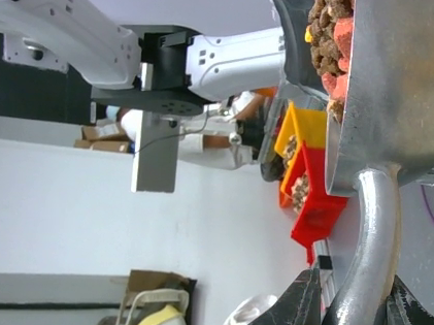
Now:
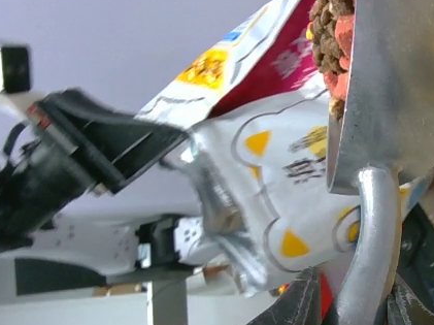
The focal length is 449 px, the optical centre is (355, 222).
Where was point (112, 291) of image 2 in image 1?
[96, 146]
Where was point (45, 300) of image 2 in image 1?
[23, 141]
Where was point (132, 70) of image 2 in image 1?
out of view
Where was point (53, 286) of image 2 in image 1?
[28, 112]
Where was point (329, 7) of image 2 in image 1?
moved
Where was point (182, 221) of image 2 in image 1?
[199, 38]
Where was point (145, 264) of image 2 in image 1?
[146, 87]
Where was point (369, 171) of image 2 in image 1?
moved
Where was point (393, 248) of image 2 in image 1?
moved
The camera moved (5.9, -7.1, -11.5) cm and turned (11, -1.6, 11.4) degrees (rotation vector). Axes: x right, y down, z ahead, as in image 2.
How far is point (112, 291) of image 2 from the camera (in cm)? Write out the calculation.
Same point in image 1: (96, 146)
Lens distortion: small
Corrected for the turn = (96, 146) rotated by (-11, 1.6, -11.4) degrees = (112, 283)
Parallax in y = 283 − 291 = -8 px, too small to triangulate
Estimated depth ≈ 292.8 cm
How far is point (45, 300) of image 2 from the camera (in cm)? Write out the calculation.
Same point in image 1: (23, 141)
Lens distortion: too large to triangulate
Estimated depth ≈ 276.3 cm
